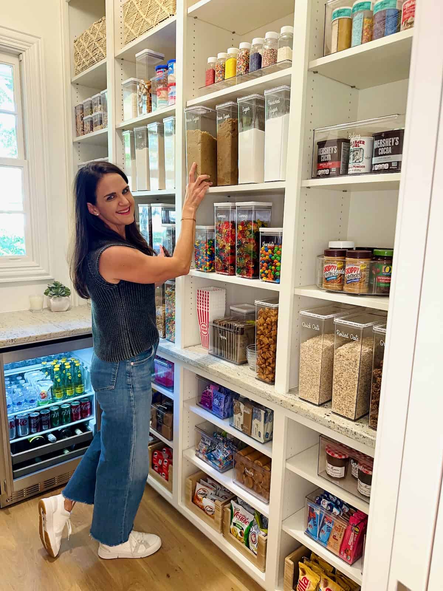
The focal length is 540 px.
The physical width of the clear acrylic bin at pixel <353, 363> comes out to 11cm.
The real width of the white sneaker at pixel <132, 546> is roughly 10cm.
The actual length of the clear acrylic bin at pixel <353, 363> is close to 31cm.
